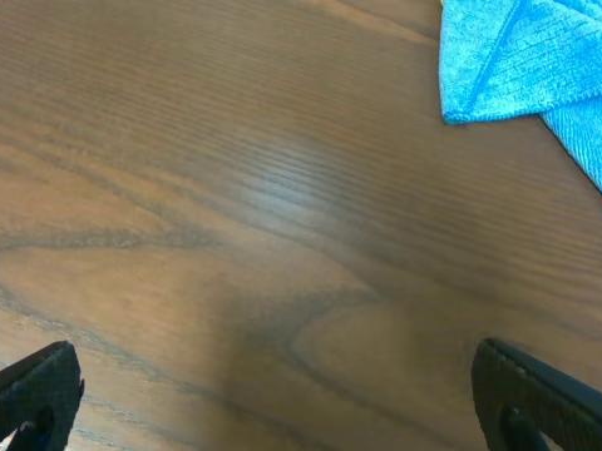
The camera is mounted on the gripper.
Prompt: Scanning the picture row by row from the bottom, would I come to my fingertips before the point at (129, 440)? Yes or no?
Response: No

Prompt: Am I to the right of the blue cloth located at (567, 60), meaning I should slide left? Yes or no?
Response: No

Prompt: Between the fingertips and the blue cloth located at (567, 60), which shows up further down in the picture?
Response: The fingertips

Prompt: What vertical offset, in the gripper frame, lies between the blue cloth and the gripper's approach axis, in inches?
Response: 2.4 up

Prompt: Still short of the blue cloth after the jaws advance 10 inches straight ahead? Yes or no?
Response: No

